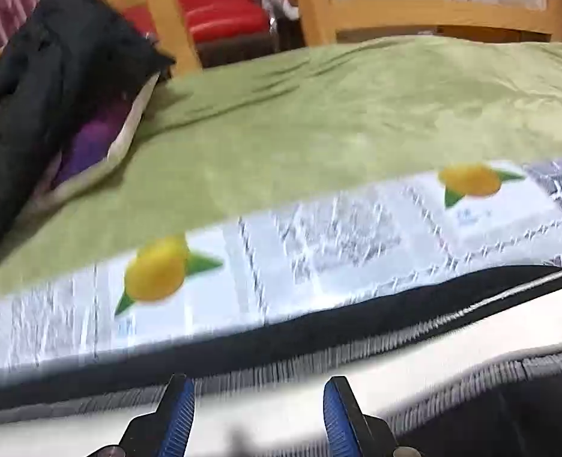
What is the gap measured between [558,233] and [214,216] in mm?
278

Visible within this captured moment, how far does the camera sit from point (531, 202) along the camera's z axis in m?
0.239

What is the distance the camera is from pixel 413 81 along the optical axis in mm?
501

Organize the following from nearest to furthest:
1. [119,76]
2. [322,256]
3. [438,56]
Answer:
1. [322,256]
2. [119,76]
3. [438,56]

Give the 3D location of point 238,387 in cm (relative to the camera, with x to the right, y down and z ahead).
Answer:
(-2.3, 8.4, 18.4)

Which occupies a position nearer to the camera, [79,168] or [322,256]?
[322,256]

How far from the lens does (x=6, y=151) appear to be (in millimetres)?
344

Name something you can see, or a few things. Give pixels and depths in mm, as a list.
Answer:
- bed (342, 111): 447 mm

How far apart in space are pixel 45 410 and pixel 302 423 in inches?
6.71

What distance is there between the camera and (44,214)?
0.411 meters

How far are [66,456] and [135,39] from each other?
527 millimetres

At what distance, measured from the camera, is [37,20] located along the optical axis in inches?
16.48

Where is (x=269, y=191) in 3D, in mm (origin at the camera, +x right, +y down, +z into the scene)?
(-10, -33, 333)

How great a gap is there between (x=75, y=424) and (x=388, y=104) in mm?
469

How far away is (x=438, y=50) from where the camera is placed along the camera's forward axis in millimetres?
602

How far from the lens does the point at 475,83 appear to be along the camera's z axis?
49.4 centimetres

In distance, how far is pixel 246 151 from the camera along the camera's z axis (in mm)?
407

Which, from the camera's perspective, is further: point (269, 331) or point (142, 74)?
point (142, 74)
